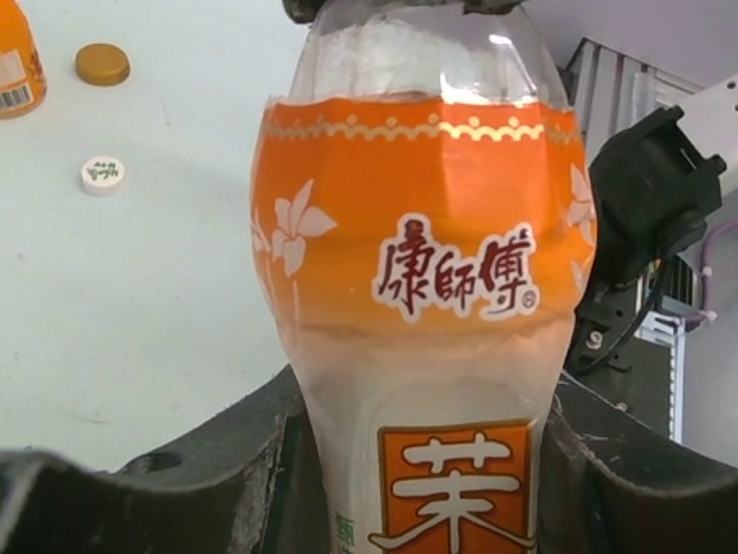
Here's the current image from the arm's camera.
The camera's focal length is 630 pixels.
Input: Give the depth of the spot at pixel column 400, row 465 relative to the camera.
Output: 76 millimeters
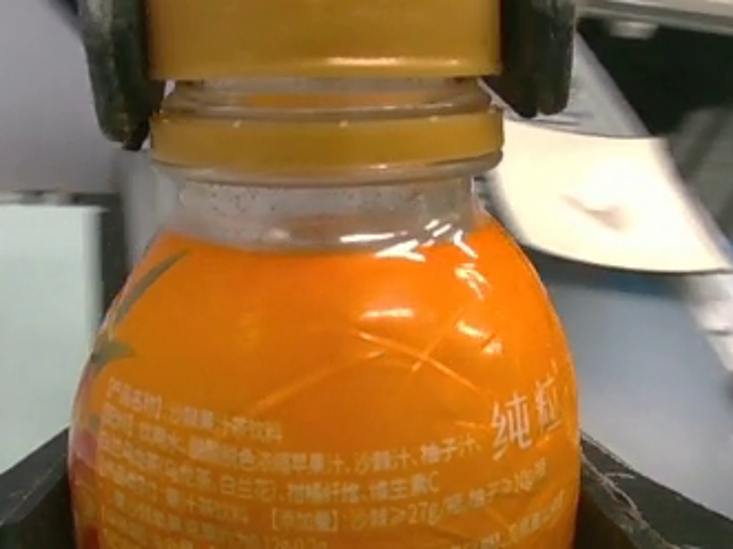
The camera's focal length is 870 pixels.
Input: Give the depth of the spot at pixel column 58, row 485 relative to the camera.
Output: 104 millimeters
